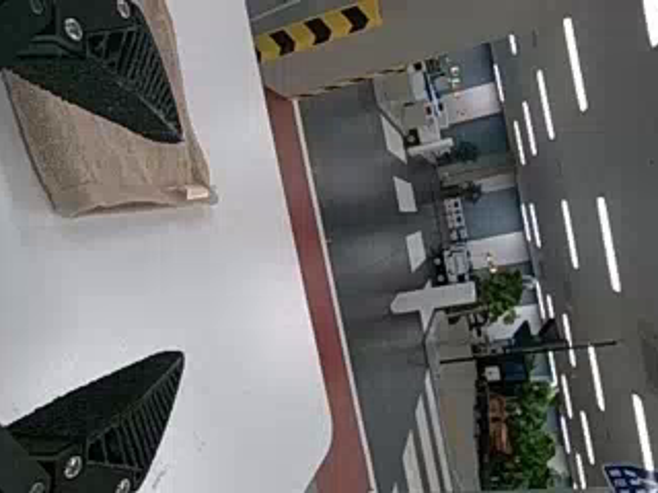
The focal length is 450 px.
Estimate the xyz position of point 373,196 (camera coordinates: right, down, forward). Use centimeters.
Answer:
(50.2, -56.9, 502.7)

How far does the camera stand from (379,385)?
385.9cm

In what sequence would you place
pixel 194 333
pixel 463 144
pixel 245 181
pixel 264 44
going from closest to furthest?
pixel 194 333 → pixel 245 181 → pixel 264 44 → pixel 463 144

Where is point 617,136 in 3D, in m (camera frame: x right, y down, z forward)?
(3.068, -1.171, 4.531)

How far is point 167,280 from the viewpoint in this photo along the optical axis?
36.1 cm

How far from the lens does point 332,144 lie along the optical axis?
3.900m

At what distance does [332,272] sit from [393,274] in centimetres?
212.2

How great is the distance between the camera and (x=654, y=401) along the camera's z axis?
4876 millimetres

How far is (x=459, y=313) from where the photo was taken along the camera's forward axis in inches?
297.05

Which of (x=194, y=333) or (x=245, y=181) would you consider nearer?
(x=194, y=333)

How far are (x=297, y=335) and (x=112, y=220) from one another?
300mm

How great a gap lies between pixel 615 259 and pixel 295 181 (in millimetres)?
4470

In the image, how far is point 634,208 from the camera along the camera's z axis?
4.452 meters

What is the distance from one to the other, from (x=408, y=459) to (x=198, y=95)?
4471mm

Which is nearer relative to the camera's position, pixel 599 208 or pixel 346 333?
pixel 346 333

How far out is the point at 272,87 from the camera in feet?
8.878

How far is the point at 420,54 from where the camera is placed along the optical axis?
2589 mm
